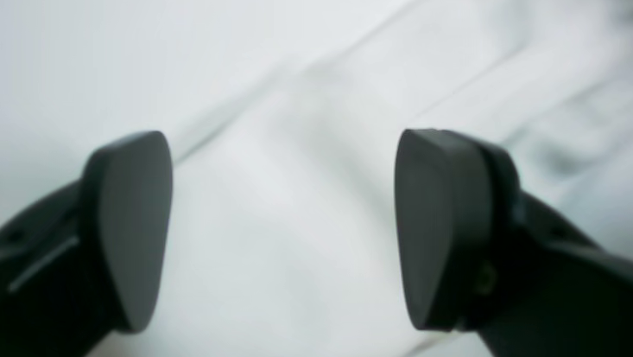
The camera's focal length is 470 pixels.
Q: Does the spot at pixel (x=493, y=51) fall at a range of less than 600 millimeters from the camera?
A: yep
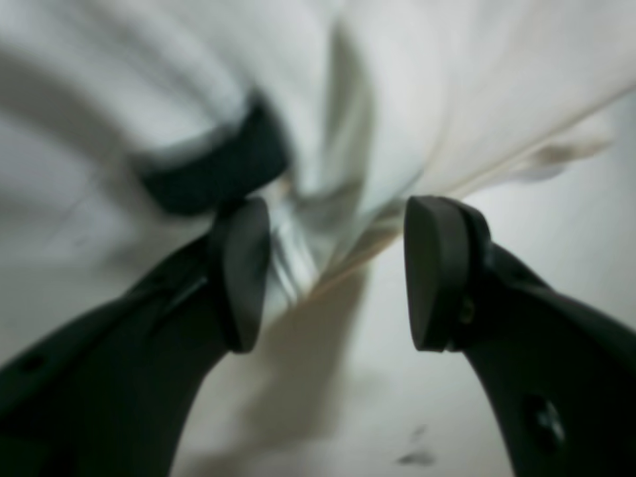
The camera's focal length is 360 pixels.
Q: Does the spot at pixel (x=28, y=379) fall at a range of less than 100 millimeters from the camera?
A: yep
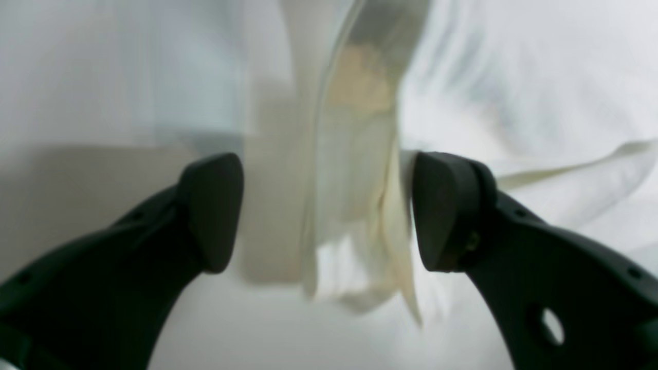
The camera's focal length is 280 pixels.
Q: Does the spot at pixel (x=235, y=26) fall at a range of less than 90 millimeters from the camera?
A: nope
